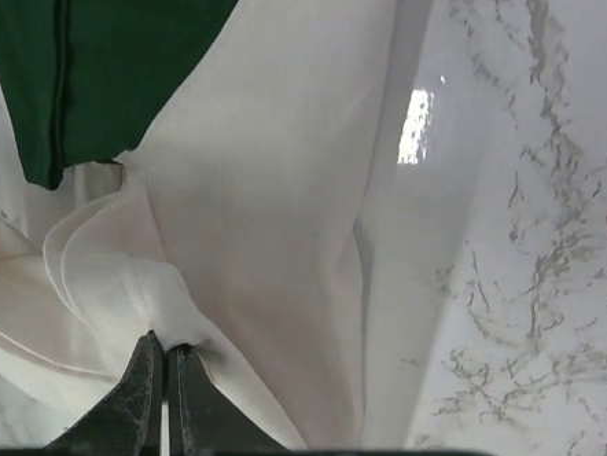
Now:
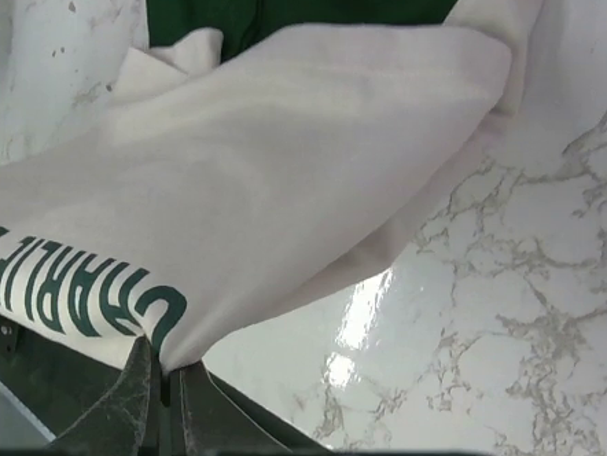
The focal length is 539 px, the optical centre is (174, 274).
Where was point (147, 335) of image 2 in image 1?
moved
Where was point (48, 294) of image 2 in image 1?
out of view
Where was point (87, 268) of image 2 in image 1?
out of view
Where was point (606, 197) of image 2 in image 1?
out of view
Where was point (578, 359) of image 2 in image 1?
out of view
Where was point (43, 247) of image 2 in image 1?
out of view
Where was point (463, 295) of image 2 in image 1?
out of view
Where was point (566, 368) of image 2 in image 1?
out of view
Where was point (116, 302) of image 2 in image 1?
out of view
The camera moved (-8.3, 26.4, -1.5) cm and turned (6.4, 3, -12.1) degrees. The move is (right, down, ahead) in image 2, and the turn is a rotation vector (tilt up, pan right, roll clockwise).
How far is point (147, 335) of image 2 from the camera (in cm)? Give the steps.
Same point in image 1: it moved, so can't triangulate
Depth ≈ 13.2 cm
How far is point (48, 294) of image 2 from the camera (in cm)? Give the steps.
Same point in image 1: out of view, so can't triangulate
Depth ≈ 16.4 cm
